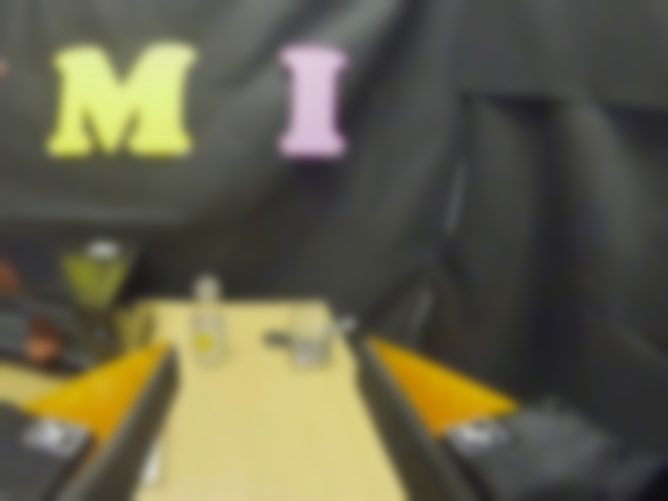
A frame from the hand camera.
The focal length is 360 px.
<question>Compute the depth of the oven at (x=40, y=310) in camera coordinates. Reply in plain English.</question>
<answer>Around 49 centimeters.</answer>
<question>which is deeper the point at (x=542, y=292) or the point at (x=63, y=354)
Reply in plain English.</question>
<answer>The farther one is the point at (x=542, y=292).</answer>
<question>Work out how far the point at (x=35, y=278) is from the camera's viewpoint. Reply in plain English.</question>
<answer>That's 39 centimeters.</answer>
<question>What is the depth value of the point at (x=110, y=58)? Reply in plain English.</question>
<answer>That's 56 centimeters.</answer>
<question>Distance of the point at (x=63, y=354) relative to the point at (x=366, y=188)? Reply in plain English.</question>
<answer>About 79 centimeters, straight-line.</answer>
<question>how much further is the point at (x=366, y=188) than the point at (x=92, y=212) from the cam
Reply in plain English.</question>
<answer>Roughly 19 centimeters farther from the camera.</answer>
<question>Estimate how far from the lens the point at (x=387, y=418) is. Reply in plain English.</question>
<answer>The point at (x=387, y=418) sits about 11 centimeters away.</answer>
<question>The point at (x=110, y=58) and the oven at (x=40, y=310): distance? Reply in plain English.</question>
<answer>66 centimeters</answer>
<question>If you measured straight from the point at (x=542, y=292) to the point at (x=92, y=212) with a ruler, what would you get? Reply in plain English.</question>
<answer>My estimate is 104 centimeters.</answer>
